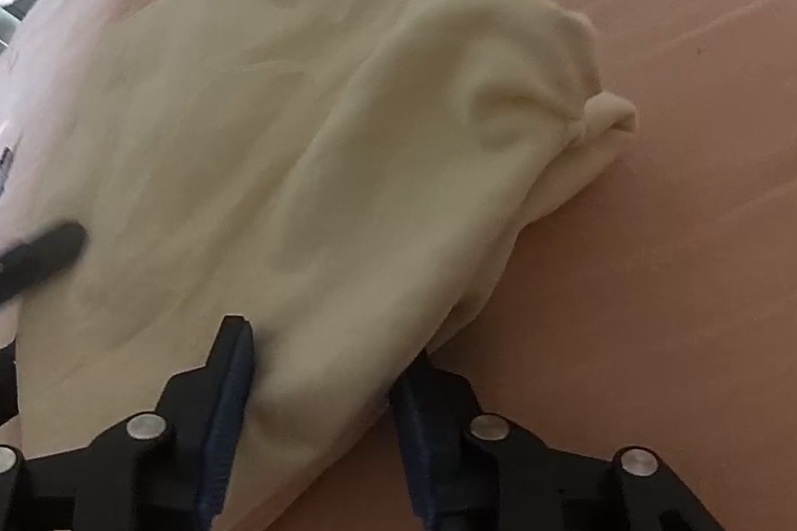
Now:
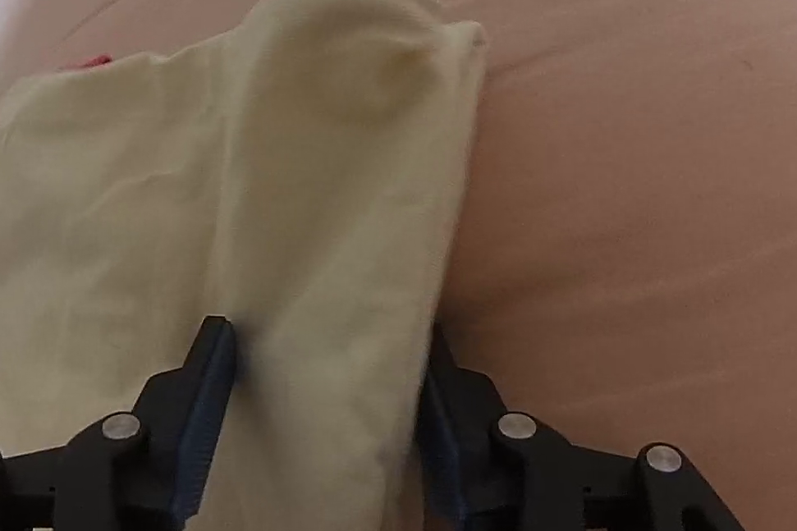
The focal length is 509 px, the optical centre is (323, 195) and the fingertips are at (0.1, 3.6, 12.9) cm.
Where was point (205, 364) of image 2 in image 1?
[227, 364]
